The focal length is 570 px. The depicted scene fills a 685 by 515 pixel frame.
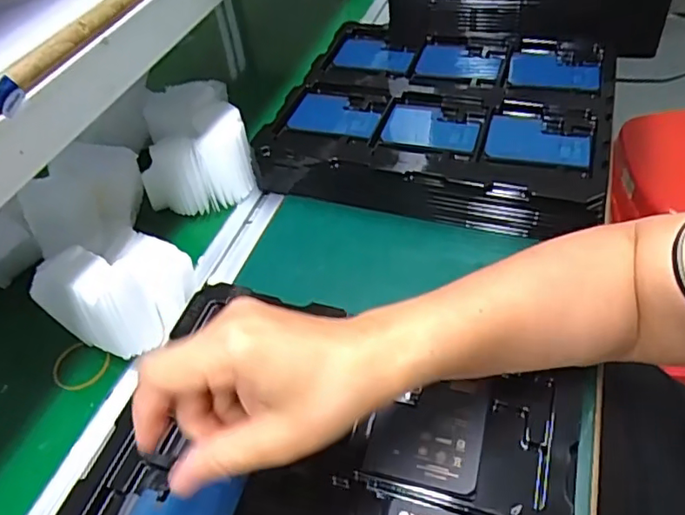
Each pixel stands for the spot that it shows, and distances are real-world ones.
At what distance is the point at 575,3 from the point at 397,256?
39.8 centimetres

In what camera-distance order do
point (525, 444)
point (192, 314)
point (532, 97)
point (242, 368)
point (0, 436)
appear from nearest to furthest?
point (242, 368) < point (525, 444) < point (192, 314) < point (0, 436) < point (532, 97)

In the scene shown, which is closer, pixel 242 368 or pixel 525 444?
pixel 242 368

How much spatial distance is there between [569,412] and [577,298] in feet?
0.256

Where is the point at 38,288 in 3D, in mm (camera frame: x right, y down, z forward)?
(-227, 23, 426)

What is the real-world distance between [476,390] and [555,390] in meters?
0.048

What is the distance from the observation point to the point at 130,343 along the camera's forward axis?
0.423m

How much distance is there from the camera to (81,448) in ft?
1.299

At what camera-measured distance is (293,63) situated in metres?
1.134

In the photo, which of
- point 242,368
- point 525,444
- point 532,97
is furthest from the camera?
point 532,97

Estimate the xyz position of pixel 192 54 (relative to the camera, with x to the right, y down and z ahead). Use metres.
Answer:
(-0.295, -0.400, 1.123)

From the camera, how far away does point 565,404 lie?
1.175ft

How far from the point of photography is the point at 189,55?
1121 mm

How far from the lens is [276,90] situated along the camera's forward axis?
1215 millimetres

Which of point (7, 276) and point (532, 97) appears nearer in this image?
point (7, 276)

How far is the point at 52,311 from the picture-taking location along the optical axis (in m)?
0.434

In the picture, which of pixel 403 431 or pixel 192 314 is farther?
pixel 192 314

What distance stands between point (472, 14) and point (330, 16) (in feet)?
1.168

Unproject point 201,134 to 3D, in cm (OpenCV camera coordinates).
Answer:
(-13.9, -12.1, 56.1)

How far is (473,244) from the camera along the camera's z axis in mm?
507

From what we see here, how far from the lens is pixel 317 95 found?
0.610 meters

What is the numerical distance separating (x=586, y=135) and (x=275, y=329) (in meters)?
0.389

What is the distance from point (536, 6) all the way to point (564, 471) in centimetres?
54.5
